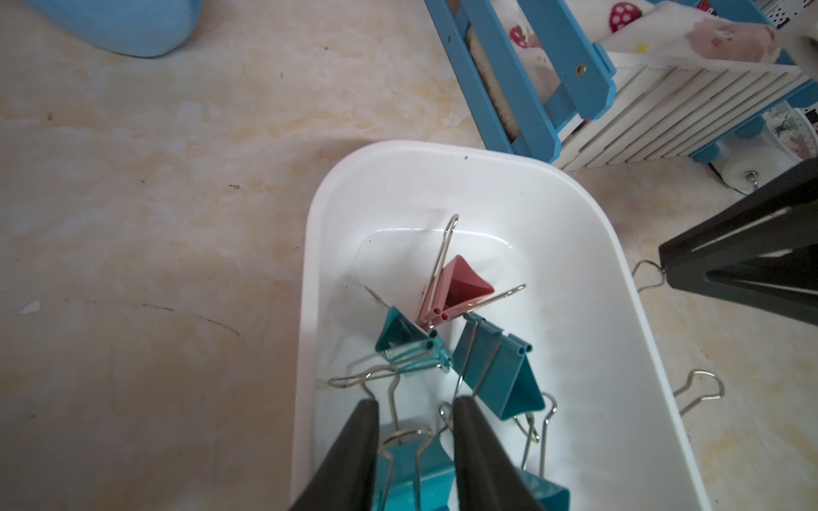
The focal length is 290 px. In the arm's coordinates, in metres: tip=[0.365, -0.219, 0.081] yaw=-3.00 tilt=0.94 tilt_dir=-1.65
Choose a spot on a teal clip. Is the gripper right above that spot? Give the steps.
Teal clip: at (413, 468)
Spot straight below the gripper: (373, 407)
Gap right in the image ≈ 0.015 m
Gap up in the image ≈ -0.022 m
Image right, in the arm's axes = (cos(yaw), sin(yaw)) = (cos(-3.00), sin(-3.00)) = (-0.990, -0.141)
Image up, in the arm's axes = (-sin(yaw), cos(yaw)) = (0.141, -0.990)
Move = gap right * image right + gap up * image up = 0.015 * (-0.990, -0.141) + (-0.022) * (0.141, -0.990) = (-0.018, 0.020) m
New position = tip + move = (0.365, -0.219) + (-0.018, 0.020) = (0.347, -0.199) m
Length of the move = sqrt((-0.018)^2 + 0.020^2) = 0.027 m
Lined up (within 0.02 m)? 0.027 >= 0.02, so no
